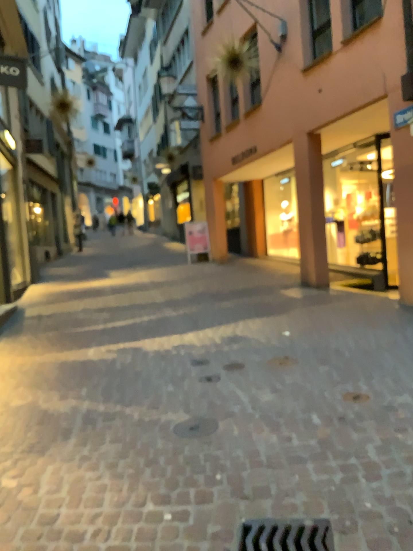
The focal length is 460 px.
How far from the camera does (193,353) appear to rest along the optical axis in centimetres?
444

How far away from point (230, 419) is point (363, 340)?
1.97 meters

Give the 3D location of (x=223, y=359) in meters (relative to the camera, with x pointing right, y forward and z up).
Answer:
(0.16, 4.20, -0.81)

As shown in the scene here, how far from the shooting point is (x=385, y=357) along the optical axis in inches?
154

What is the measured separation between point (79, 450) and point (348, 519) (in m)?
1.50

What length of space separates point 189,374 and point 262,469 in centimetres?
154

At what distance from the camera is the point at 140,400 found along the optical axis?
336 centimetres

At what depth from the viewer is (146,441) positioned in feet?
8.96

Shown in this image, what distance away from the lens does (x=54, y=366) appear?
14.0 ft

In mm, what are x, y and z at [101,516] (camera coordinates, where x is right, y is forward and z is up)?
(-465, 2070, -1100)

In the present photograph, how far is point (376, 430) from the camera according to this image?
2682 millimetres

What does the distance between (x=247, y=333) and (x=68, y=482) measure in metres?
2.85

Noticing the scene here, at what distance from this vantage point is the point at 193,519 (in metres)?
2.03

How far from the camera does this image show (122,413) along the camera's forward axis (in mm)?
3143

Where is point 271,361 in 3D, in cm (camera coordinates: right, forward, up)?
(57, 407, -81)

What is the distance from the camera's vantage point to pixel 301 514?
201cm
